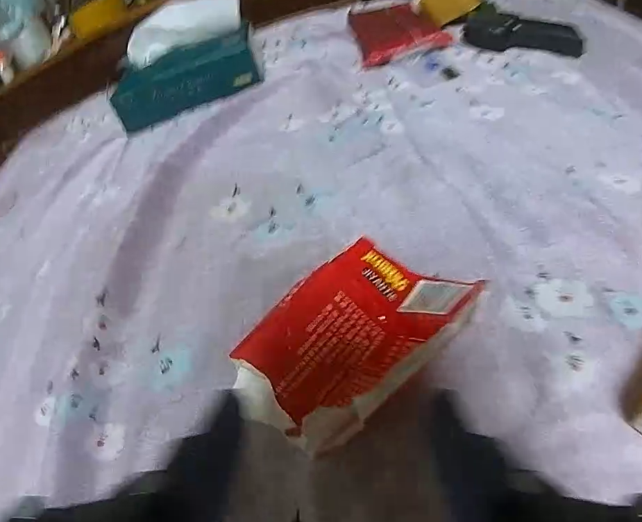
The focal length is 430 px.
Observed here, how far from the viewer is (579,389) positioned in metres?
0.132

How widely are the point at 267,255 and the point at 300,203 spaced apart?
40mm

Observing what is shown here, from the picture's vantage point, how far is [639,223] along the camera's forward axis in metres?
0.172

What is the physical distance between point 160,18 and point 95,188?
0.183 metres

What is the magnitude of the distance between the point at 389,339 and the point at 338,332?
0.065 feet

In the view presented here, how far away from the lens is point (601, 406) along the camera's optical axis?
12.4 cm

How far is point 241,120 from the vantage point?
0.330 meters

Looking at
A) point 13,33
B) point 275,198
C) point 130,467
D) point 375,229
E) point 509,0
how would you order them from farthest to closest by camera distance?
1. point 13,33
2. point 509,0
3. point 275,198
4. point 375,229
5. point 130,467

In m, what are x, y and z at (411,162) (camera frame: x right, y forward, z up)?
(0.053, 0.243, 0.058)

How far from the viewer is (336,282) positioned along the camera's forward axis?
0.560 feet

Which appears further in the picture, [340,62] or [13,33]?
[13,33]

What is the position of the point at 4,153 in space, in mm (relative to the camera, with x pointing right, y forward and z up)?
(-699, 731, 250)

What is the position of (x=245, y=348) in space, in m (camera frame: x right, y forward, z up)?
(-0.029, 0.158, -0.033)

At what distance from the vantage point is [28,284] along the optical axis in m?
0.265

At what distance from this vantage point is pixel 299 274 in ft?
0.669

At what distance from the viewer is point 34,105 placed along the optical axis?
66.2 centimetres

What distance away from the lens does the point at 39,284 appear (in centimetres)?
25.9

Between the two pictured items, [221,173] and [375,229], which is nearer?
[375,229]

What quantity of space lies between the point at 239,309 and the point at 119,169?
0.723 feet

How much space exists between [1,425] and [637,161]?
1.340 ft

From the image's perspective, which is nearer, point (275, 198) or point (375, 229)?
point (375, 229)

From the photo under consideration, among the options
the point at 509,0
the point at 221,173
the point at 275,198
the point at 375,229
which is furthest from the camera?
the point at 509,0

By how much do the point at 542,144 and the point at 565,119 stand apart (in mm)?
40
